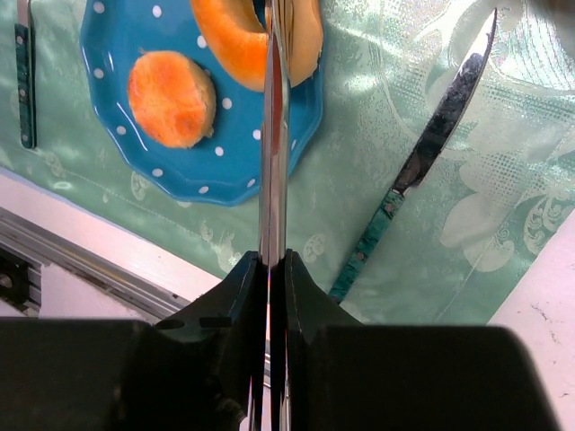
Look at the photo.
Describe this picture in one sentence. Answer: A gripper reaches over a green patterned cloth toward a blue, white-dotted plate holding bread-like items, with knives lying on the cloth.
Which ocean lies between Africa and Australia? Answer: The Indian Ocean
Between the surface at column 173, row 194 and the surface at column 172, row 13, what's closest to the camera? Return JSON. Answer: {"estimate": "surface at column 172, row 13"}
Is the plate near column 181, row 171 nearer to the point the photo was taken from than the surface at column 146, row 115? Return JSON. Answer: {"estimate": false}
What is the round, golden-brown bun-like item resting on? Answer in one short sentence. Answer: It is resting on a blue plate with white dots.
Who's farther from the camera here, the surface at column 425, row 248 or the surface at column 479, row 113? Return JSON. Answer: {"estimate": "surface at column 425, row 248"}
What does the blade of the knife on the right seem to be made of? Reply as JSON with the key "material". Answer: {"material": "metal"}
